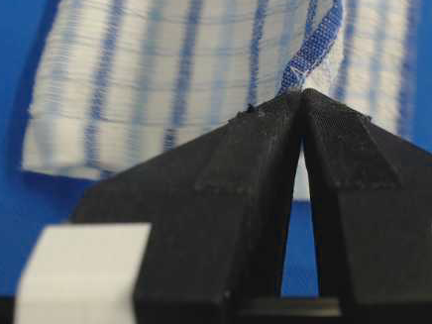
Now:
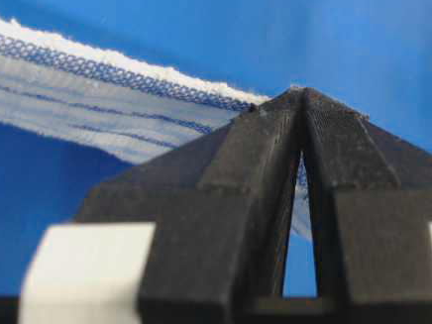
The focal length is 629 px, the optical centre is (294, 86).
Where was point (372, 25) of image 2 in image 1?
out of view
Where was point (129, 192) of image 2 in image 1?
on the gripper
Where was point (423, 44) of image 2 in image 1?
out of view
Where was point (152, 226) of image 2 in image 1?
on the gripper
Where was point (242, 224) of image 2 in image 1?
on the gripper
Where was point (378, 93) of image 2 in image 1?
out of view
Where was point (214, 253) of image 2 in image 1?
on the gripper
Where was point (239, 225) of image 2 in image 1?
on the gripper
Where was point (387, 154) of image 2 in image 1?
on the gripper
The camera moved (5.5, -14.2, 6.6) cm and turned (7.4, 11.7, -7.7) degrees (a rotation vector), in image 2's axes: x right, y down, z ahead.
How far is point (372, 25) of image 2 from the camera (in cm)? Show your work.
Same point in image 1: out of view, so can't triangulate
Estimated depth ≈ 35.4 cm
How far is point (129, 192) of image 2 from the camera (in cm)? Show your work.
Same point in image 1: it moves with the camera, so can't triangulate
Estimated depth ≈ 8.9 cm
